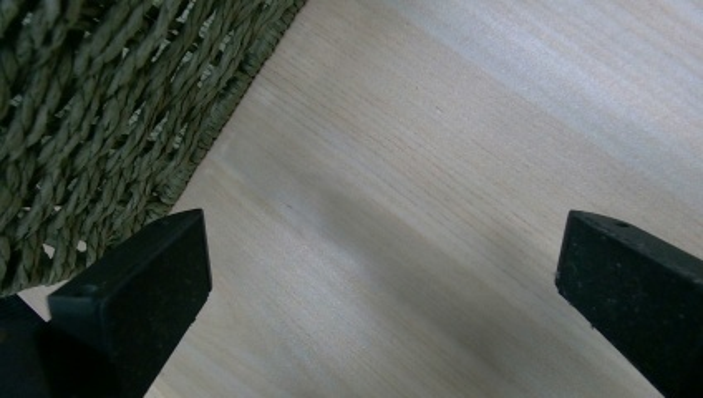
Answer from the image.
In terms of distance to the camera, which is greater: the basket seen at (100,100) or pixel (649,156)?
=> Pixel (649,156).
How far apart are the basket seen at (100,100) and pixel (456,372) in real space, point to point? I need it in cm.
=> 13.2 cm.
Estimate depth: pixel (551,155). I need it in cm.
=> 11.2 cm.
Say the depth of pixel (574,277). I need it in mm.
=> 82 mm.
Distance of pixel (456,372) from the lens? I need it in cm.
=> 12.3 cm.
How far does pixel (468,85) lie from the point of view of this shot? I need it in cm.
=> 11.6 cm.
